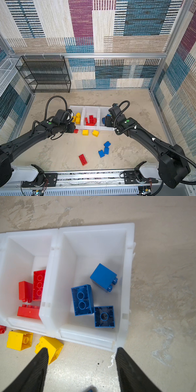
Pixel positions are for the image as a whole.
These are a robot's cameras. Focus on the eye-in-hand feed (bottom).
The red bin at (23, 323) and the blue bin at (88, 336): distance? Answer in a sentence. The red bin at (23, 323) and the blue bin at (88, 336) sit about 135 mm from each other.
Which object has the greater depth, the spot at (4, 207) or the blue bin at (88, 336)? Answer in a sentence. Of the spot at (4, 207) and the blue bin at (88, 336), the camera is farther from the spot at (4, 207).
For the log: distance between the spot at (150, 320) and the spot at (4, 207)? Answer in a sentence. The spot at (150, 320) and the spot at (4, 207) are 524 mm apart.
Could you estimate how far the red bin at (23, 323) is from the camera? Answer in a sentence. The photo places the red bin at (23, 323) at a depth of 203 mm.
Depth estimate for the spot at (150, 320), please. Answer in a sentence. The spot at (150, 320) has a depth from the camera of 217 mm.
